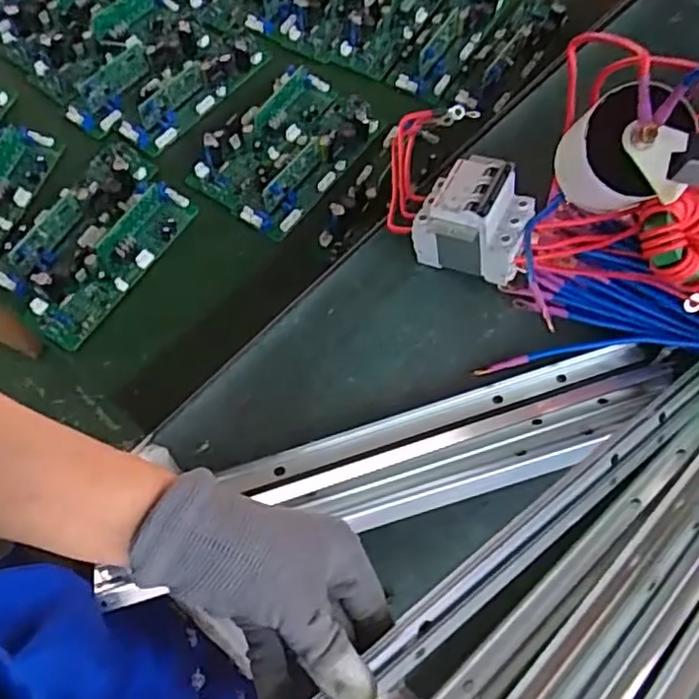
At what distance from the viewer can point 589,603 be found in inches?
16.68

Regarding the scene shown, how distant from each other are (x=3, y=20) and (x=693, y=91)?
68.9 cm

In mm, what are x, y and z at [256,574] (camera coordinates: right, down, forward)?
(-42, 102, 306)

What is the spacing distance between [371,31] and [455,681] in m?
0.622

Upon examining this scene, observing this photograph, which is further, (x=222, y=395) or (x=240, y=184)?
(x=240, y=184)

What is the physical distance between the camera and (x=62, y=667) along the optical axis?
1.176 feet

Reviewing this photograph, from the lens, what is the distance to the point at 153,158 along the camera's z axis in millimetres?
674

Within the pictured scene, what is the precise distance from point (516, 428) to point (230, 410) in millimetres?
202

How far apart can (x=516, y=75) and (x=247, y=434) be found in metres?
0.478

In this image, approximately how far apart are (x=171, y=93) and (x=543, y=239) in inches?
15.89

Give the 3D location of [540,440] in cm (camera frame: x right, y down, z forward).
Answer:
(13.3, 6.4, 47.4)

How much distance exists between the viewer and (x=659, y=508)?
0.449 metres

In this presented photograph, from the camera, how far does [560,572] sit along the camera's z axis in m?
0.435

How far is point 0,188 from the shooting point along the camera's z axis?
63.3 centimetres

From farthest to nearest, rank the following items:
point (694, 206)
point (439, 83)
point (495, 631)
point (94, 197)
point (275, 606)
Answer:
point (439, 83)
point (94, 197)
point (694, 206)
point (495, 631)
point (275, 606)

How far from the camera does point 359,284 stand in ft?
1.783

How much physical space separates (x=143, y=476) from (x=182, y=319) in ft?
1.005

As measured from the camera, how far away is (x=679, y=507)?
446 mm

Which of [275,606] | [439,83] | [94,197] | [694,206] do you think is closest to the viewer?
[275,606]

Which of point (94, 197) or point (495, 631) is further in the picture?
point (94, 197)

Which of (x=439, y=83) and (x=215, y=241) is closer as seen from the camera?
(x=215, y=241)

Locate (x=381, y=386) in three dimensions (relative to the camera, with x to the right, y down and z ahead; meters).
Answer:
(0.024, 0.027, 0.499)

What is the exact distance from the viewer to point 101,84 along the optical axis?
26.90 inches
